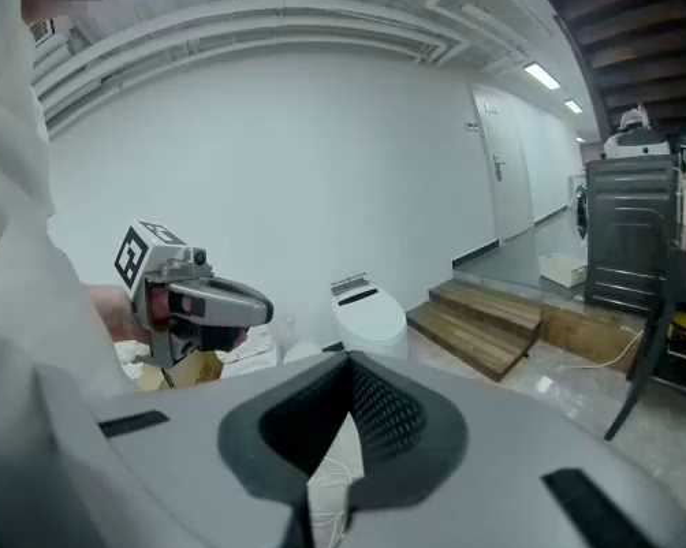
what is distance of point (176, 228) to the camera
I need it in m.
1.2 metres
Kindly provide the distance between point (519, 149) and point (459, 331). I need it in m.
3.0 metres
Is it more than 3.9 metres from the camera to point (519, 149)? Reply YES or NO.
NO
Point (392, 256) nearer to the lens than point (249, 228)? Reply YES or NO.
NO
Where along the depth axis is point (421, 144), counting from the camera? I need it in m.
1.6 metres
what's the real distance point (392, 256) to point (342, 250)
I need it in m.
0.5 metres
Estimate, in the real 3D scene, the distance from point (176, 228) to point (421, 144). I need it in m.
2.1 metres
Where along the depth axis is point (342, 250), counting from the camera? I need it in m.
1.6 metres
